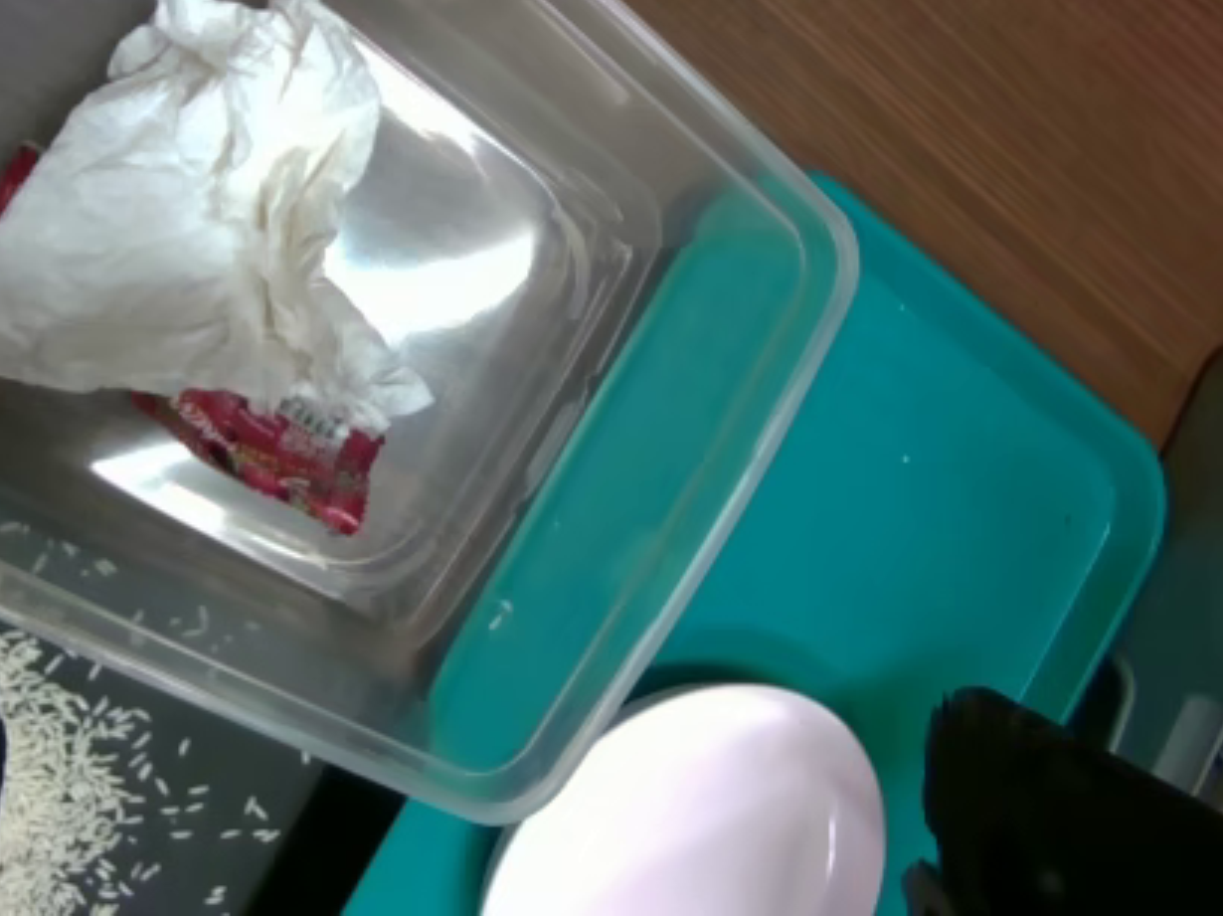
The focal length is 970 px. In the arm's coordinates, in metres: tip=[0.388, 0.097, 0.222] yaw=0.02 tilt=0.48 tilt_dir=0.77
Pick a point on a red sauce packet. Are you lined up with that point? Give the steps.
Red sauce packet: at (302, 458)
Spot straight below the gripper: (230, 416)
Gap right in the picture ≈ 0.020 m
Gap up in the picture ≈ -0.013 m
Picture right, in the arm's axes = (cos(yaw), sin(yaw)) = (cos(0.02), sin(0.02)) = (1.000, 0.020)
Picture up, in the arm's axes = (-sin(yaw), cos(yaw)) = (-0.020, 1.000)
Move = gap right · picture right + gap up · picture up = 0.020 · (1.000, 0.020) + (-0.013) · (-0.020, 1.000) = (0.020, -0.013) m
Goal = tip + move = (0.388, 0.097) + (0.020, -0.013) = (0.408, 0.084) m
Distance to move = √(0.020² + (-0.013)²) = 0.024 m
Lined up (within 0.02 m)? 0.024 ≥ 0.02, so no
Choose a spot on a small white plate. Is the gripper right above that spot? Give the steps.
Small white plate: at (714, 816)
Spot straight below the gripper: (230, 416)
Gap right in the picture ≈ 0.197 m
Gap up in the picture ≈ -0.185 m
Picture right, in the arm's axes = (cos(yaw), sin(yaw)) = (cos(0.02), sin(0.02)) = (1.000, 0.020)
Picture up, in the arm's axes = (-sin(yaw), cos(yaw)) = (-0.020, 1.000)
Move = gap right · picture right + gap up · picture up = 0.197 · (1.000, 0.020) + (-0.185) · (-0.020, 1.000) = (0.201, -0.181) m
Goal = tip + move = (0.388, 0.097) + (0.201, -0.181) = (0.589, -0.084) m
Distance to move = √(0.201² + (-0.181)²) = 0.270 m
Lined up (within 0.02 m)? 0.270 ≥ 0.02, so no
